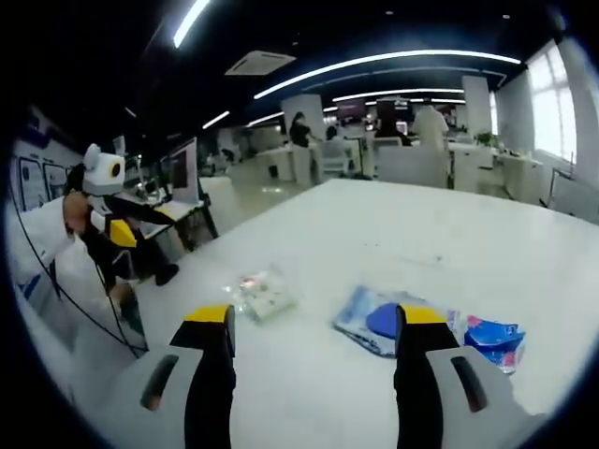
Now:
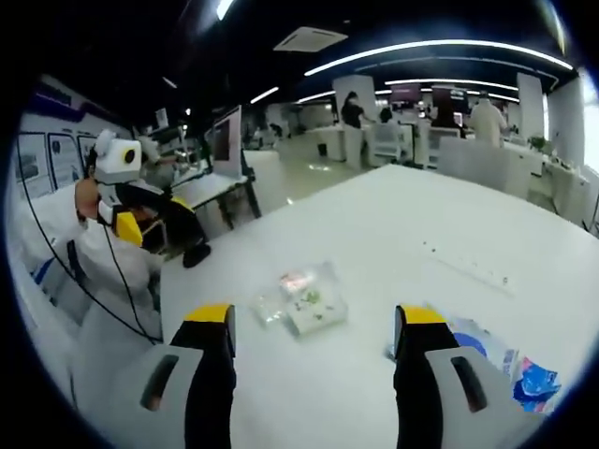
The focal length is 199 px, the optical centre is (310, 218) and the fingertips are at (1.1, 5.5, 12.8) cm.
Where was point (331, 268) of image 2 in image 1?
[281, 266]
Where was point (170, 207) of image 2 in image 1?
[153, 216]
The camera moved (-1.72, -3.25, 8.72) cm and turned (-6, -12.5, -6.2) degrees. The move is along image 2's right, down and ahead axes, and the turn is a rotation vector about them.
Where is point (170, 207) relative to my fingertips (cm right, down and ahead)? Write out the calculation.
In image 1: (153, 216)
Lens distortion: too large to triangulate
Depth: about 25.1 cm
Right of the camera: about -21.6 cm
Down from the camera: about -1.7 cm
Offset = (right, down, depth) - fingertips = (-21.6, -1.7, 25.1) - (1.1, 5.5, 12.8) = (-22.7, -7.2, 12.3) cm
Between the fingers? no
